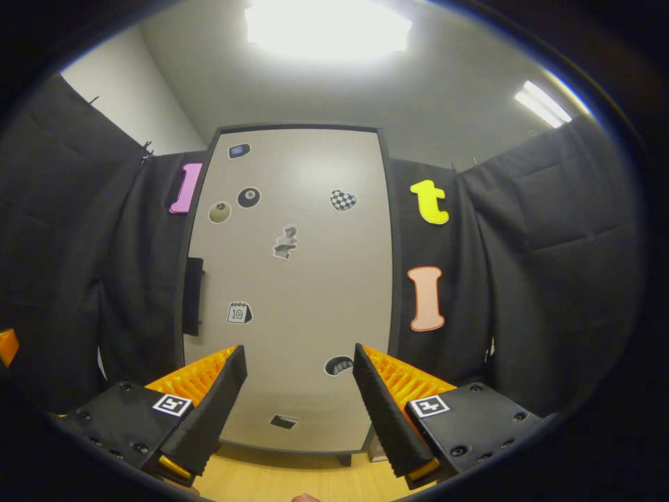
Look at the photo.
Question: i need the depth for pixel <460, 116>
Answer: 165.2 cm

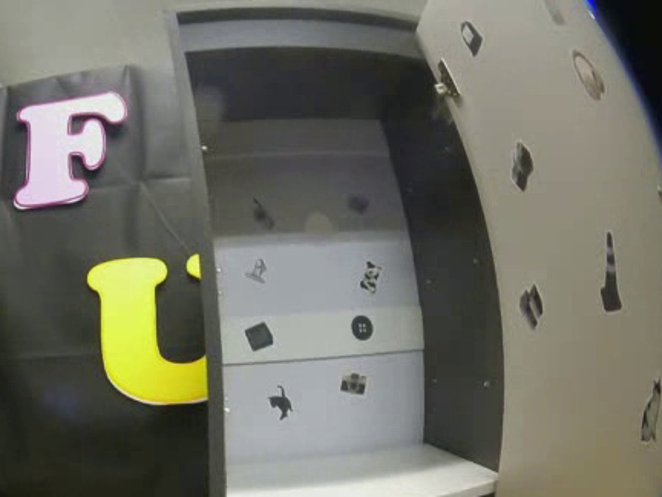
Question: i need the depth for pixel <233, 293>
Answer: 74.6 cm

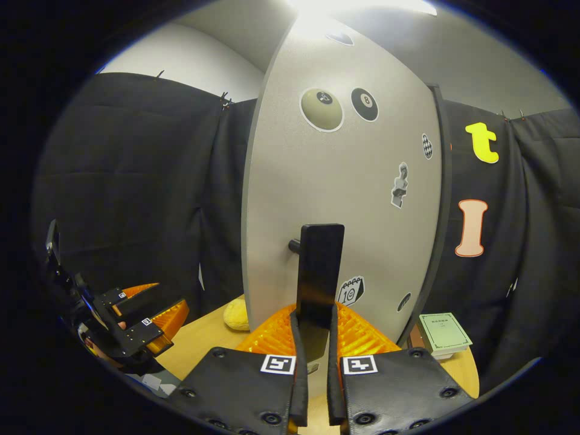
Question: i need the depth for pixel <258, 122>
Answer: 9.9 cm

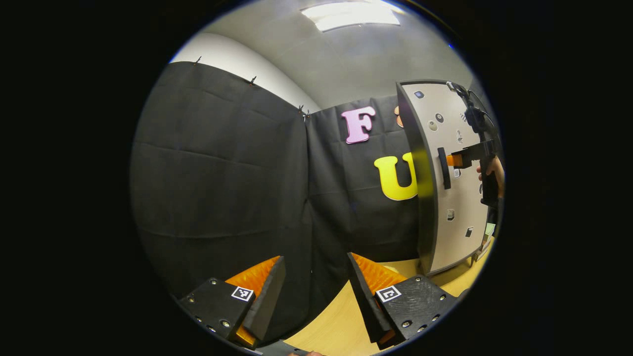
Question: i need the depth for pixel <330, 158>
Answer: 126.0 cm

